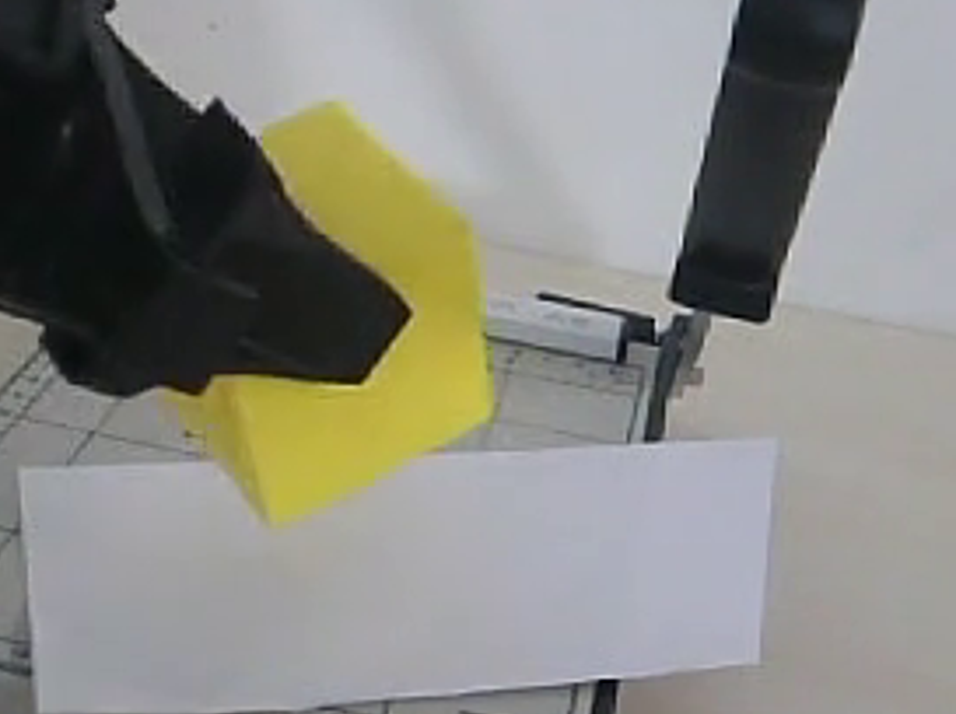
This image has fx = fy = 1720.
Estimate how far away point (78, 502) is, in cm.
42.7
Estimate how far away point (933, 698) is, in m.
0.47
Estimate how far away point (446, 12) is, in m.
0.65
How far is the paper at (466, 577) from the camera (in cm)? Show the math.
True size ≈ 17.9 cm
Endpoints: (29, 594), (764, 566)
Size in pixels = √((764 - 29)² + (594 - 566)²) = 736 px
Distance = focal length × true size / size in pixels = 1720 × 17.9 / 736 = 41.8 cm
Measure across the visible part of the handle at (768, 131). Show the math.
True size ≈ 1.7 cm
Endpoints: (714, 118), (820, 145)
Size in pixels = √((820 - 714)² + (145 - 118)²) = 109 px
